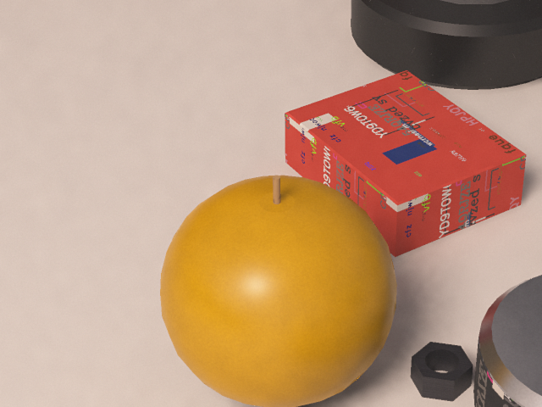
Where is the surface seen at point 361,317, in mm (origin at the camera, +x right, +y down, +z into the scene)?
(30, 38, 466)

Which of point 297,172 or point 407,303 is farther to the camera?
point 297,172

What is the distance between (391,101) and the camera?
61.9 centimetres

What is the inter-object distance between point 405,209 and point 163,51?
0.669ft

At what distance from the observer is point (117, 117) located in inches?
26.12

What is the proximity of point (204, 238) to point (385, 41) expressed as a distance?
24.3 centimetres

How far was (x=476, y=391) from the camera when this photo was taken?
0.490 meters

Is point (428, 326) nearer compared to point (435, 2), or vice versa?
point (428, 326)

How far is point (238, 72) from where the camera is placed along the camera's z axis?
0.696 metres

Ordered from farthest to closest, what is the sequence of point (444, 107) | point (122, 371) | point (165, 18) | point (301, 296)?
point (165, 18) > point (444, 107) > point (122, 371) > point (301, 296)

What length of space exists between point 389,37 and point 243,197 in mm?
224

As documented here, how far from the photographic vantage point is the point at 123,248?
0.581 meters

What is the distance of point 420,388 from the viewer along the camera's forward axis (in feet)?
1.658

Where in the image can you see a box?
[406,159]

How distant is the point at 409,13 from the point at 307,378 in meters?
0.256

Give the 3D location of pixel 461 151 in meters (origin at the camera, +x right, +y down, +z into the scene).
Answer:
(0.079, -0.022, 0.586)

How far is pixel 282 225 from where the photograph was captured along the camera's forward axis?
46.5cm

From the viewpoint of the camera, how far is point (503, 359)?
0.470m
